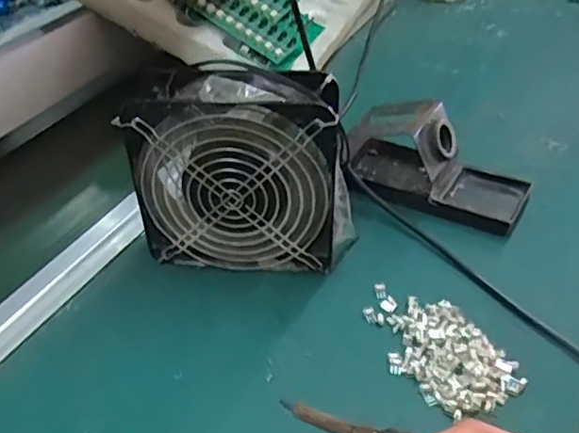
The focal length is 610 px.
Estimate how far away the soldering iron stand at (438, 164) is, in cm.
52.9
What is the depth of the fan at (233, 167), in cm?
46.0
